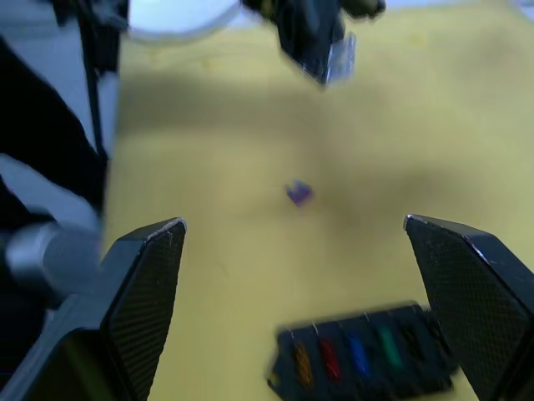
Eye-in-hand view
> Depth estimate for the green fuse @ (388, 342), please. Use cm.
17.1 cm
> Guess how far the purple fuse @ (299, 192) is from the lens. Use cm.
25.4 cm
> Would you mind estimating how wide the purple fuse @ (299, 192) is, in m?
0.016 m
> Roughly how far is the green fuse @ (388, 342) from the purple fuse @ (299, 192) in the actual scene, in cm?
12.1 cm
